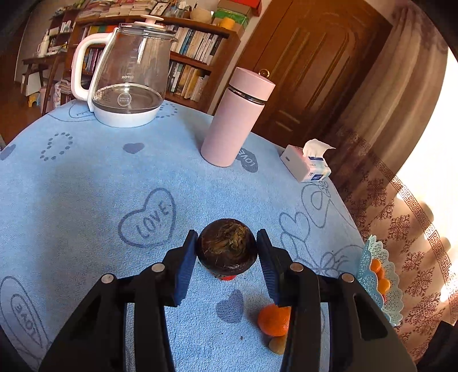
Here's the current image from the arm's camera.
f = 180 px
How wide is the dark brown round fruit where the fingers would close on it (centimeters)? 3.9 centimetres
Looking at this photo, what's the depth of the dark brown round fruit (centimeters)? 10.3 centimetres
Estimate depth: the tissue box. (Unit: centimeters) 36.6 centimetres
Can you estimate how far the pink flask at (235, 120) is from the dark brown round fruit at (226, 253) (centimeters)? 19.7 centimetres
